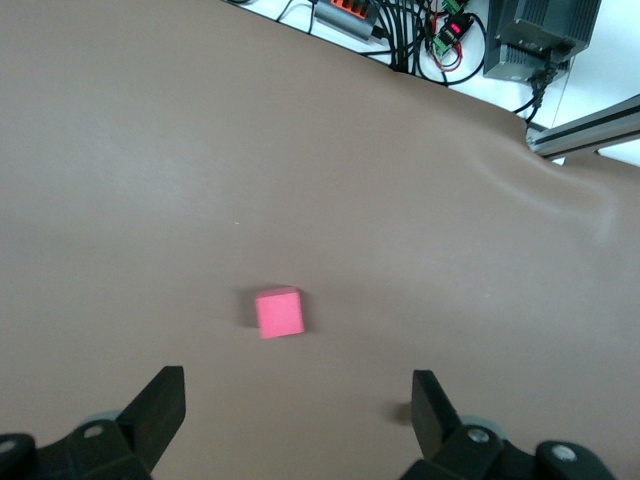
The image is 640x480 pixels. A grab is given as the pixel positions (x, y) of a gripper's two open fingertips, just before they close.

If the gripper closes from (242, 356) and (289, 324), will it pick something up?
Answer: No

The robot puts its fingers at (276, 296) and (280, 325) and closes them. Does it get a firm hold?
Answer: No

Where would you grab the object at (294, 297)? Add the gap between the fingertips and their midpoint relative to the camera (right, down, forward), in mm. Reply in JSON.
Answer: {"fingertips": [[253, 314], [306, 306]], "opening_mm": 81, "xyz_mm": [-65, 100, 585]}

